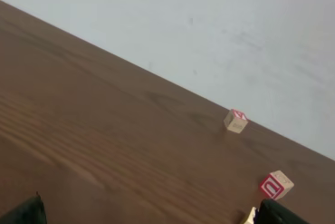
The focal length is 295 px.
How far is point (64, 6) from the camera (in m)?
0.57
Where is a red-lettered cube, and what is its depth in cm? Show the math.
Position in the image: (237, 120)
Edge pixels: (229, 131), (241, 111)
Apparent size = √((241 − 229)² + (131 − 111)²) = 23 px
Real size ≈ 4.1 cm
Distance from the camera = focal length × real size ÷ apparent size = 295 × 4.1 ÷ 23 = 52.6 cm
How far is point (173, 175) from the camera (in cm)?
37.5
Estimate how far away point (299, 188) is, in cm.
47.0
